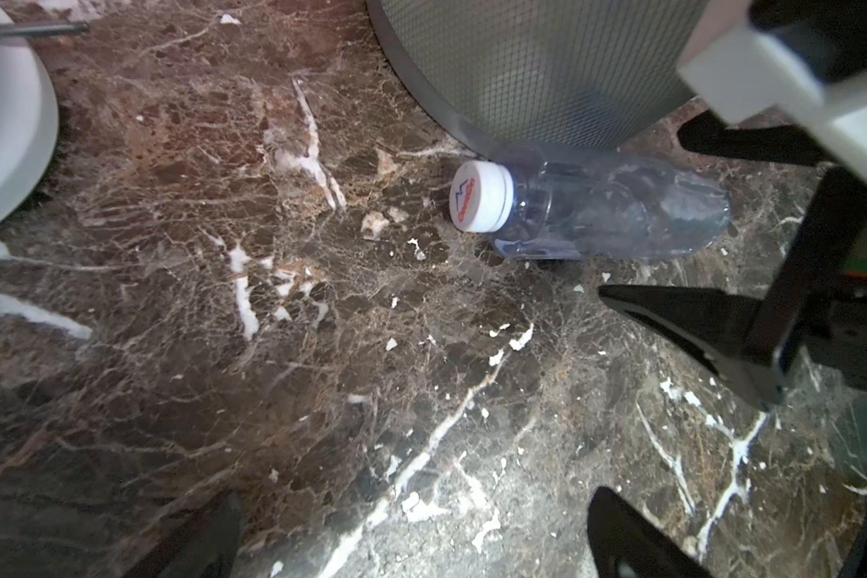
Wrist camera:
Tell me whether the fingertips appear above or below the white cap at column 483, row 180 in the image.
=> Below
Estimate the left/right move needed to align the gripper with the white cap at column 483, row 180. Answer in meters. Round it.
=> Right: 0.03 meters
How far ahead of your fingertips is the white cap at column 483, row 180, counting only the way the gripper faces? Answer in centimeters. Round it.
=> ~11 centimeters
